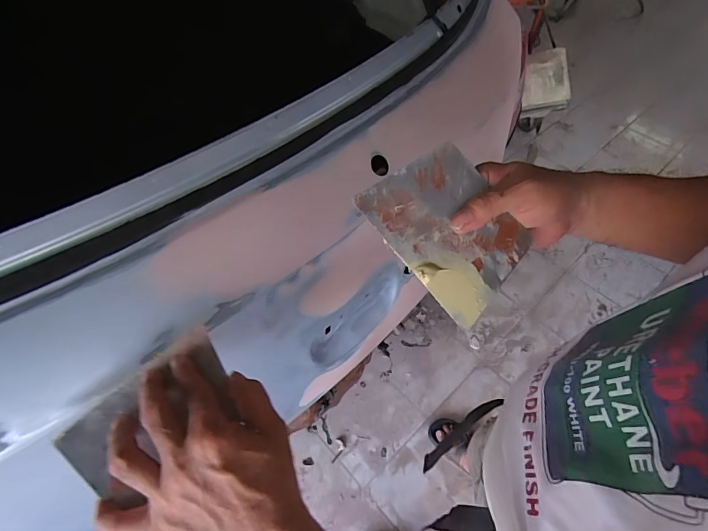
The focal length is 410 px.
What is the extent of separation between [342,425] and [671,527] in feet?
3.882

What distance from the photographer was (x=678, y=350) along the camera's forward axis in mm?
229

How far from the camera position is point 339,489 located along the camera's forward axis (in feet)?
3.920

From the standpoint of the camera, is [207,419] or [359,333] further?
[359,333]

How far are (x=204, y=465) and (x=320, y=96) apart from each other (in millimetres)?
398

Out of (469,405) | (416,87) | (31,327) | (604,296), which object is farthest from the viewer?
(604,296)

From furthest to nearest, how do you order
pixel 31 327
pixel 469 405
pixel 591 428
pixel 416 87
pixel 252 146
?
pixel 469 405, pixel 416 87, pixel 252 146, pixel 31 327, pixel 591 428

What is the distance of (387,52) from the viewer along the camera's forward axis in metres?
0.536

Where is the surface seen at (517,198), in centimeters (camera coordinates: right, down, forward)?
(13.0, -5.3, 32.3)

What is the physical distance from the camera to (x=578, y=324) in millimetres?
1505

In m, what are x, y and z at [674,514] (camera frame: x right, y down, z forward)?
(0.157, 0.122, 0.199)

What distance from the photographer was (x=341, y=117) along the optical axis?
496 mm

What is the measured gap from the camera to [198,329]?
379 millimetres

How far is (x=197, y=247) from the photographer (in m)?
0.407

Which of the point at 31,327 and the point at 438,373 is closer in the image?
the point at 31,327

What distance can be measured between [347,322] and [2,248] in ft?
1.288

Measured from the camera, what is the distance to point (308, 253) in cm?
45.3

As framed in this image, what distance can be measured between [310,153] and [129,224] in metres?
0.202

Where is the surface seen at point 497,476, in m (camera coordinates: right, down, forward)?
(0.131, 0.193, 0.371)

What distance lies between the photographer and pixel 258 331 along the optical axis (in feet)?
1.503

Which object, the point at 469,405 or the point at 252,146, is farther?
the point at 469,405

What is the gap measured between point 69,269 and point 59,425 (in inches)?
5.45

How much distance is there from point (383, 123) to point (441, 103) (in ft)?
0.476
